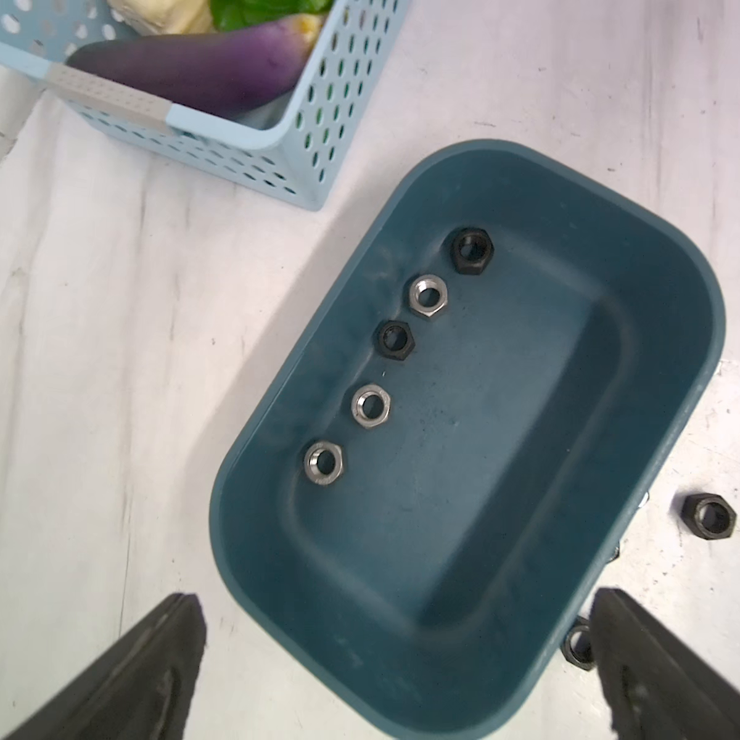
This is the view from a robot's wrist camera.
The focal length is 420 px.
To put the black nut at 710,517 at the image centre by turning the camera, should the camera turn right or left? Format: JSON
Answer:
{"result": "right"}
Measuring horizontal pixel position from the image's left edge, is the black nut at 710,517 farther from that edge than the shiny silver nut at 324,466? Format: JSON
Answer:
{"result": "yes"}
